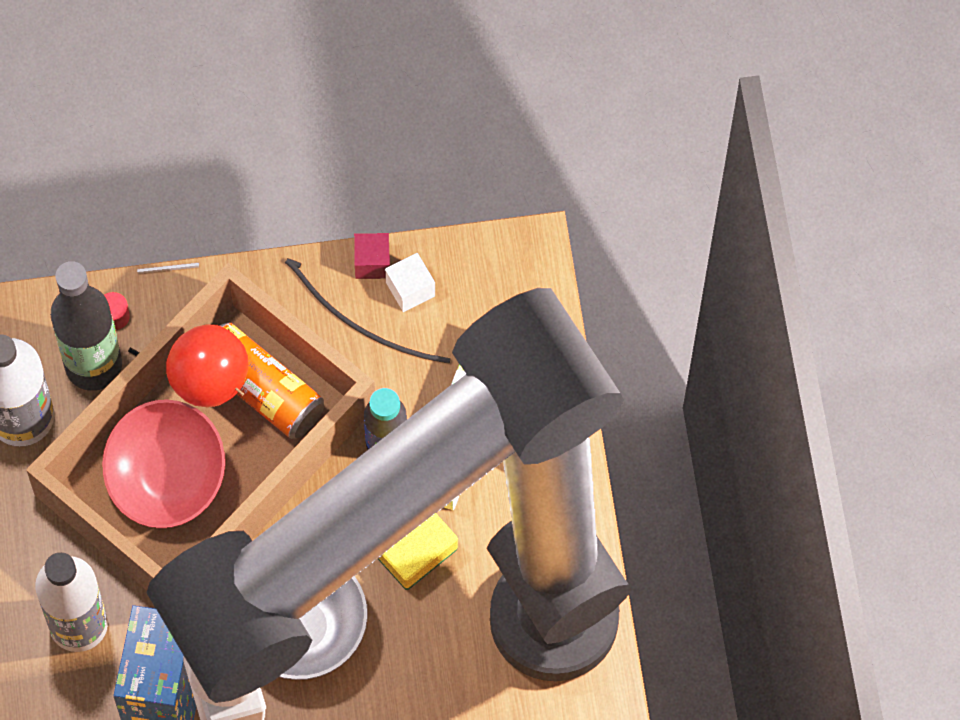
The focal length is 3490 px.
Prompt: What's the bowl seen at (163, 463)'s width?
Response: about 0.13 m

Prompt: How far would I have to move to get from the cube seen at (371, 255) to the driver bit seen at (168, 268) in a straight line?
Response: about 0.22 m

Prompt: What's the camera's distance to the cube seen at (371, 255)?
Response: about 3.62 m

